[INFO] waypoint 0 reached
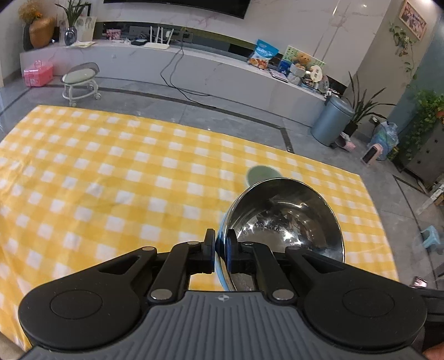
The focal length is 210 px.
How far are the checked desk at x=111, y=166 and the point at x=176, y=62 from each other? Approximately 1.33m
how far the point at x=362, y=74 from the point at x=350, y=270 Approximately 2.24m
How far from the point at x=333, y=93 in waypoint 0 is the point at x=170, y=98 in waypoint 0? Approximately 1.39m
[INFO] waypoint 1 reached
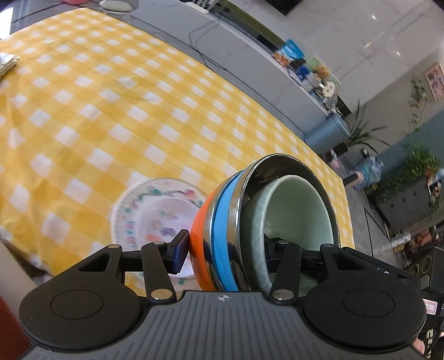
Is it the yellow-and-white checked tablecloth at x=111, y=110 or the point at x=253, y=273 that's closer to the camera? The point at x=253, y=273
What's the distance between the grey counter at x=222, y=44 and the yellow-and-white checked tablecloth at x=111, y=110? Approximately 1.47m
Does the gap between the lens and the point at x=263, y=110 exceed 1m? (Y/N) N
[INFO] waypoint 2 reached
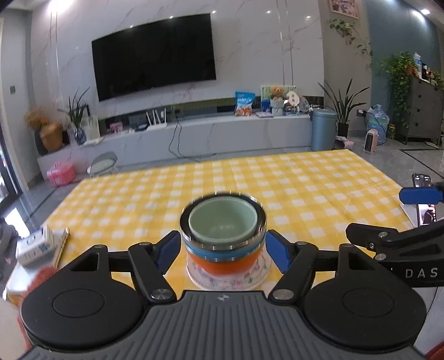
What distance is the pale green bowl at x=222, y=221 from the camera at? Approximately 0.31m
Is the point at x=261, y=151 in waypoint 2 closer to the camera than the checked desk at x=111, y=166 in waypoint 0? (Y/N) N
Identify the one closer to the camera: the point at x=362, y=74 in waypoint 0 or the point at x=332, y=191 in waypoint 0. The point at x=332, y=191 in waypoint 0
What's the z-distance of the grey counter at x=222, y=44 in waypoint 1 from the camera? Approximately 1.36m
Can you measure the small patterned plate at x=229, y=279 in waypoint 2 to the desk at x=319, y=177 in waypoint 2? Approximately 0.45m
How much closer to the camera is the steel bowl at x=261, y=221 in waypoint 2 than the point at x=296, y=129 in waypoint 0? 1.33m
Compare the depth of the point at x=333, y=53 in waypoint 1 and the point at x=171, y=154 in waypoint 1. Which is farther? The point at x=333, y=53 in waypoint 1
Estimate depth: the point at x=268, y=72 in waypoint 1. Approximately 1.48m
